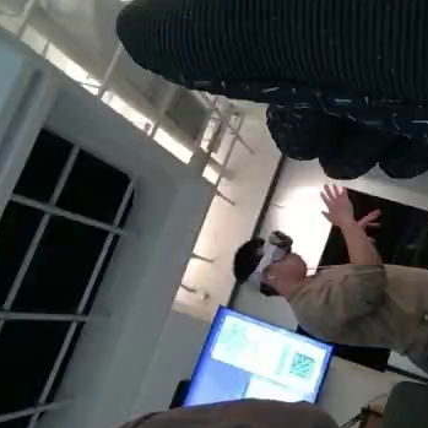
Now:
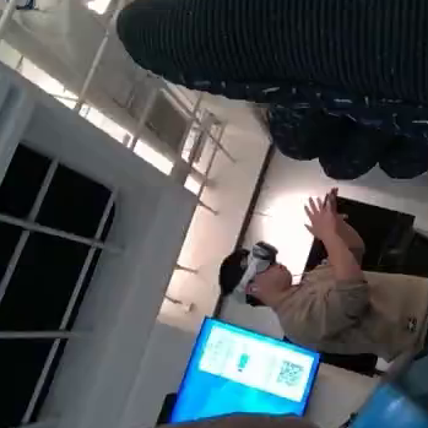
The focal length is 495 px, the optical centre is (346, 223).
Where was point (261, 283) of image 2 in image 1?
[277, 272]
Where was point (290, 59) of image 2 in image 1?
moved
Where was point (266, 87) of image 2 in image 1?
on the gripper
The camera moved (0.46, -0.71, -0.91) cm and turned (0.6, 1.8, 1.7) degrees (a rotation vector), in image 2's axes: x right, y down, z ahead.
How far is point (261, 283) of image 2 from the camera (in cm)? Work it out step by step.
Match in image 1: (277, 272)
Lens distortion: small
With the camera's turn undone = (277, 272) rotated by (-0.6, -1.8, -1.7) degrees = (263, 280)
Disparity in y = 280 − 283 = -3 px, too small to triangulate
Depth by eye ≈ 155.4 cm
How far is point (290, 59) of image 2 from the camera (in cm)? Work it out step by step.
Match in image 1: it moved, so can't triangulate
Depth by eye ≈ 10.4 cm
